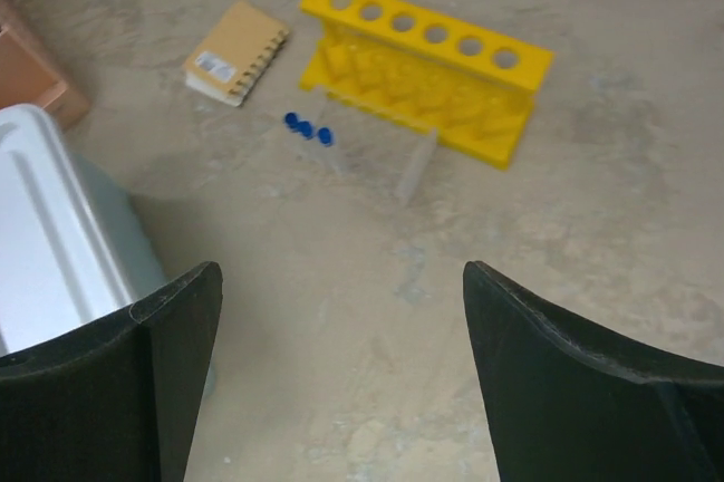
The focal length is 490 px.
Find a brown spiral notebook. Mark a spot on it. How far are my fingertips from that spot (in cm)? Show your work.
Where the fingertips would meet: at (341, 271), depth: about 15.0 cm
Brown spiral notebook: at (238, 56), depth: about 53.7 cm
Forward = object depth - fingertip depth = 53.7 - 15.0 = 38.7 cm
Right of the fingertips: about -11.9 cm
Down from the fingertips: about -19.9 cm
Total distance = sqrt(forward^2 + right^2 + down^2) = sqrt(38.7^2 + (-11.9)^2 + (-19.9)^2) = 45.1 cm
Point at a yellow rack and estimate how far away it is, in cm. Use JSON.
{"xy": [428, 69], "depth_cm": 45.7}
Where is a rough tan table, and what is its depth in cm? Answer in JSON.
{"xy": [625, 227], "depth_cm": 44.3}
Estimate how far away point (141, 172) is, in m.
0.532
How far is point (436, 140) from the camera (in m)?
0.483
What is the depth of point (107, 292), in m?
0.340
